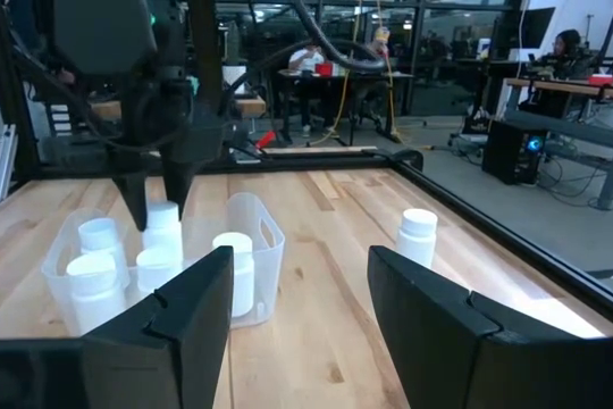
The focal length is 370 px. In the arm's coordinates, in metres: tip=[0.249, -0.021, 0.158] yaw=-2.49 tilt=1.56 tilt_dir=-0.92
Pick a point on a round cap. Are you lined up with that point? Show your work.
Round cap: pixel (418, 217)
Where the gripper would land, going straight down: below the picture
Error right in the picture ≈ 0.144 m
Error up in the picture ≈ 0.270 m
Picture right, in the arm's axes = (cos(yaw), sin(yaw)) = (cos(-2.49), sin(-2.49)) = (-0.795, -0.606)
Picture up, in the arm's axes = (-sin(yaw), cos(yaw)) = (0.606, -0.795)
Move = error right × picture right + error up × picture up = 0.144 × (-0.795, -0.606) + 0.270 × (0.606, -0.795) = (0.049, -0.302) m
Goal = tip + move = (0.249, -0.021) + (0.049, -0.302) = (0.298, -0.323) m
Length of the move = √(0.049² + (-0.302)²) = 0.306 m
Lined up (within 0.02 m)? 0.306 ≥ 0.02, so no
